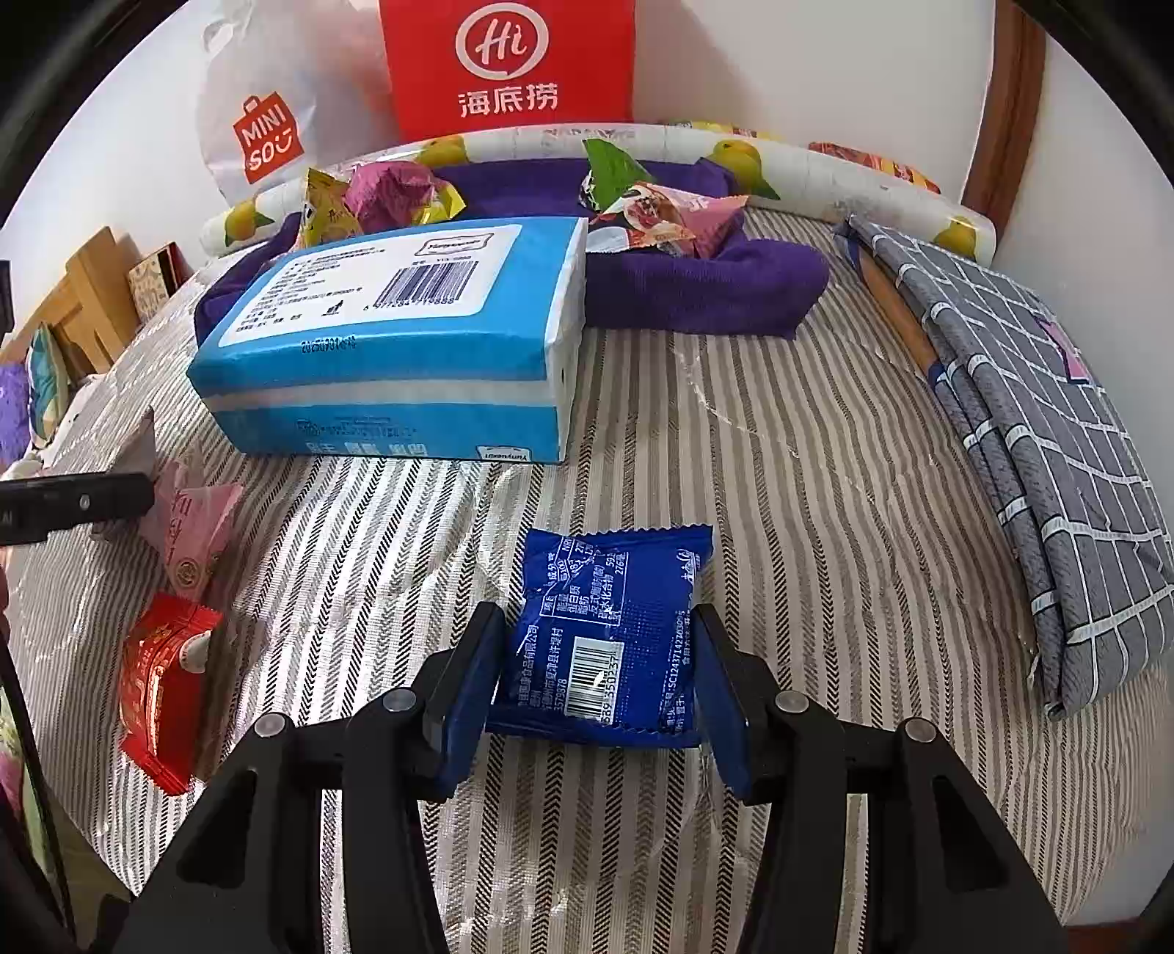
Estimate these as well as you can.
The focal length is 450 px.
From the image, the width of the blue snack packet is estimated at 4.3 cm.
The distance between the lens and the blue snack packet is 10.6 cm.
